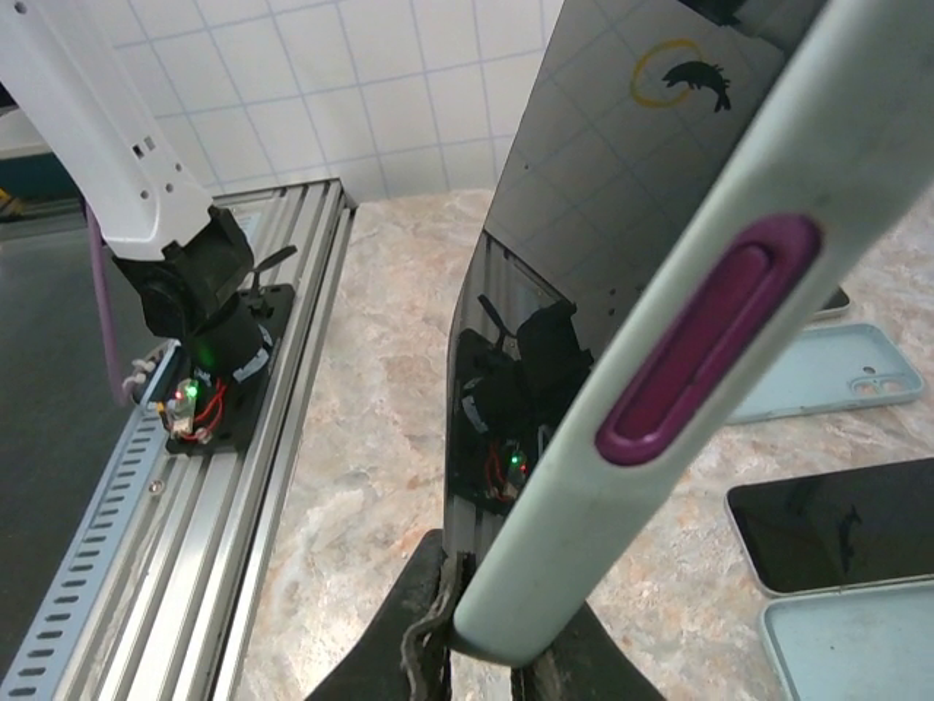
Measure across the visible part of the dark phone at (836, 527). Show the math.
Actual size ≈ 7.1 cm
Edge pixels: (829, 473), (844, 586)
Apparent size = √((844 - 829)² + (586 - 473)²) = 114 px
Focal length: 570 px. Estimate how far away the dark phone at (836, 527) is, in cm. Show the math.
Depth = focal length · actual size / apparent size = 570 · 7.1 / 114 = 35.5 cm
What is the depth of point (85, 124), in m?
0.332
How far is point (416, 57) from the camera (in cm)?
63.0
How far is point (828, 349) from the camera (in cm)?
43.1
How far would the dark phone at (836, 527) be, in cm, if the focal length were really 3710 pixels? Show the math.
Depth = focal length · actual size / apparent size = 3710 · 7.1 / 114 = 231.1 cm
